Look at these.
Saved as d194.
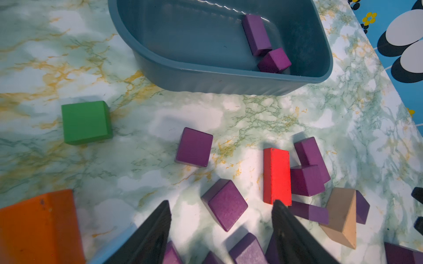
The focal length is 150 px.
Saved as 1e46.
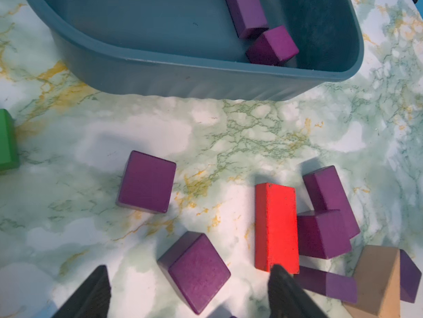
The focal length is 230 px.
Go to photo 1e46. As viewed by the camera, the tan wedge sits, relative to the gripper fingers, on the right.
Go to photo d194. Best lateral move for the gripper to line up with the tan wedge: right.
